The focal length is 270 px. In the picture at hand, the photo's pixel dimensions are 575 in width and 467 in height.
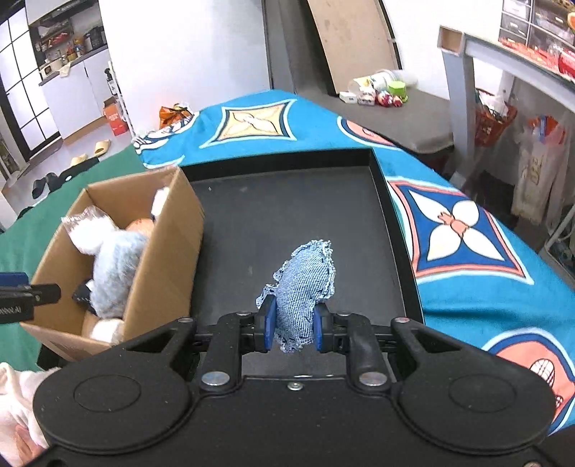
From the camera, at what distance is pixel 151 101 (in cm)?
128.2

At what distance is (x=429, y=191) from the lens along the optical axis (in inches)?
13.44

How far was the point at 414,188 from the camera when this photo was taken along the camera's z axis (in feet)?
1.13

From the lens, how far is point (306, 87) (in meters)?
0.70

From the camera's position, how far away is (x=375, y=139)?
1.435ft

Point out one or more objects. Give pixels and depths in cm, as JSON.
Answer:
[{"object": "black tray", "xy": [288, 201], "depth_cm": 35.1}, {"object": "frayed denim pouch", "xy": [306, 284], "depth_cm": 12.6}, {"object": "blue patterned blanket", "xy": [467, 234], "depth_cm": 29.3}]

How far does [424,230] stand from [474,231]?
75mm

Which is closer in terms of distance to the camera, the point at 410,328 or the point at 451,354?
the point at 451,354

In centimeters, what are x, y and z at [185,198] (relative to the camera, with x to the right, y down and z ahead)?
(-11.2, -3.9, 25.6)

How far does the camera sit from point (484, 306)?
0.736 feet

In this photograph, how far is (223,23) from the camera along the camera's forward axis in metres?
1.14

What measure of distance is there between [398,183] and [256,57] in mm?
1529

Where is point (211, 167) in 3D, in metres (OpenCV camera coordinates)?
(-0.130, -0.105, 0.388)

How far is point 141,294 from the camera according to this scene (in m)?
0.17

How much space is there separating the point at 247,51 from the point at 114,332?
168.3 cm

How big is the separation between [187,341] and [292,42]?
0.79m

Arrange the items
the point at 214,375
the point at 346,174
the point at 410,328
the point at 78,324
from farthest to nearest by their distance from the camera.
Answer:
the point at 346,174 → the point at 78,324 → the point at 410,328 → the point at 214,375

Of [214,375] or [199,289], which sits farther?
[199,289]
